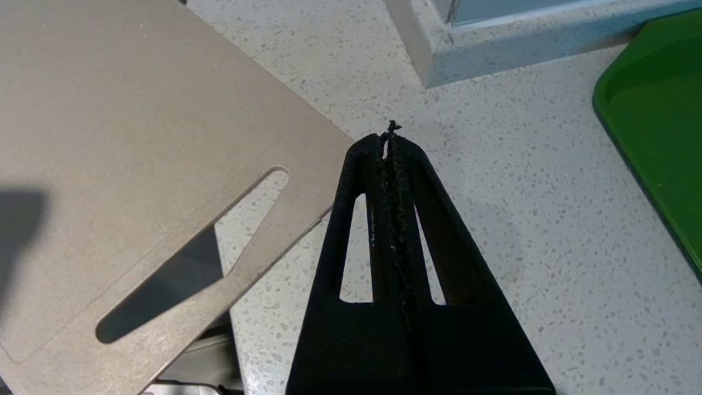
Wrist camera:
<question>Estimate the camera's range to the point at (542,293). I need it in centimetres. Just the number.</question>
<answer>30.1</answer>
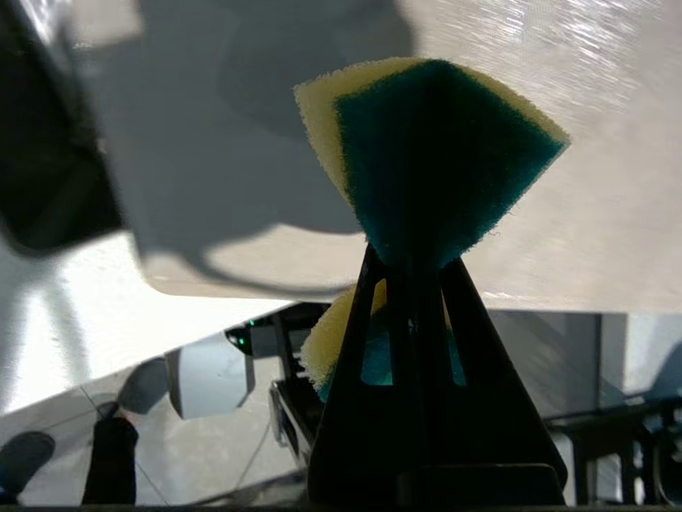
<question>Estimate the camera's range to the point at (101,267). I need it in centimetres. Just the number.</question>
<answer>31.9</answer>
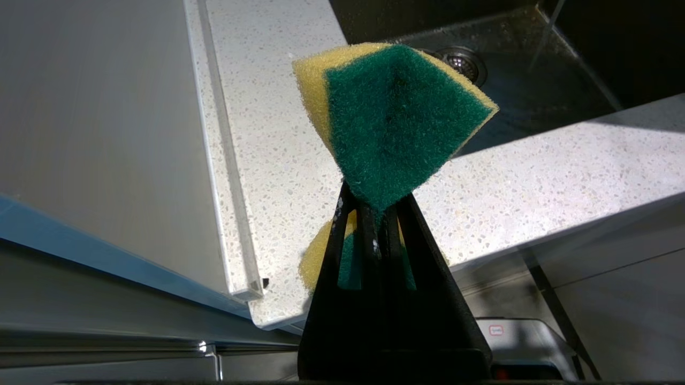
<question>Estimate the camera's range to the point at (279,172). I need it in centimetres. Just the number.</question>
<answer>34.9</answer>
